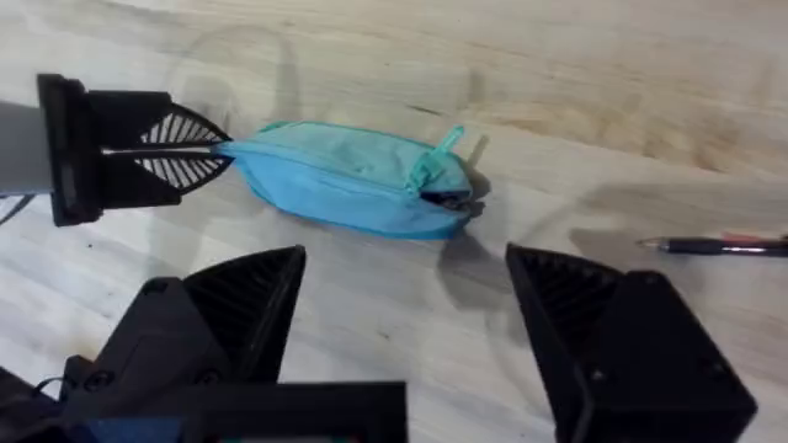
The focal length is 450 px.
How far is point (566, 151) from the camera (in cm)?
36.8
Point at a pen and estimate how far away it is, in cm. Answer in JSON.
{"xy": [674, 245], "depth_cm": 33.4}
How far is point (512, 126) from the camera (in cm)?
38.2
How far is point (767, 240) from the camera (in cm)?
31.8
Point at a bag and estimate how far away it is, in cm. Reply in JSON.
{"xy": [367, 180], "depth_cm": 33.2}
